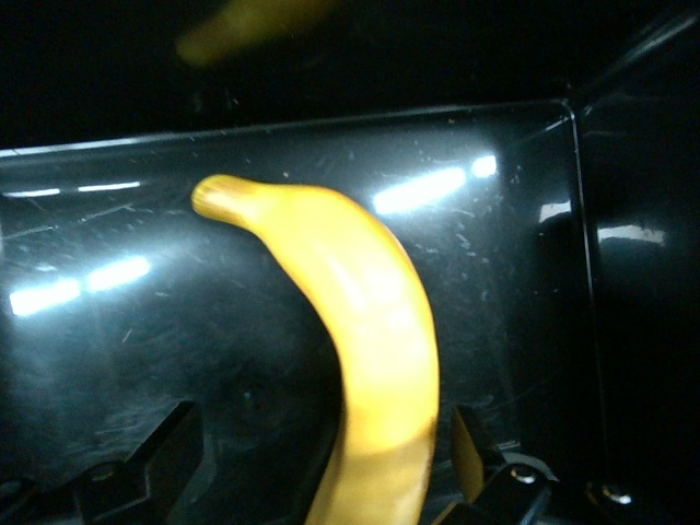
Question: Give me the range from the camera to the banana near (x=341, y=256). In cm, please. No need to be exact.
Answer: 14 centimeters

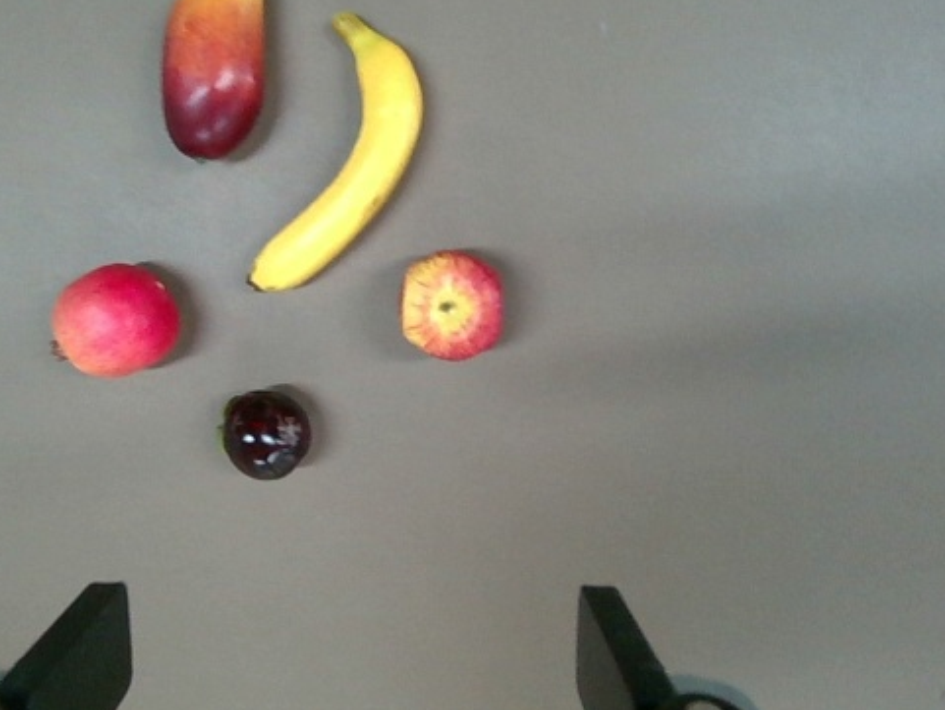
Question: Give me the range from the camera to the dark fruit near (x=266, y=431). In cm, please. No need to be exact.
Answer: 50 centimeters

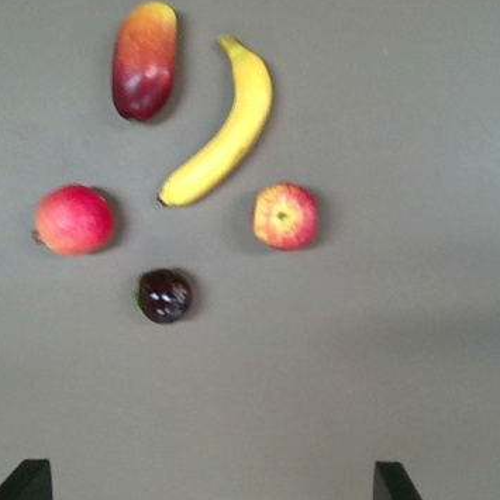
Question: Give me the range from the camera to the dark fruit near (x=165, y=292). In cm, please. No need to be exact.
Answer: 58 centimeters

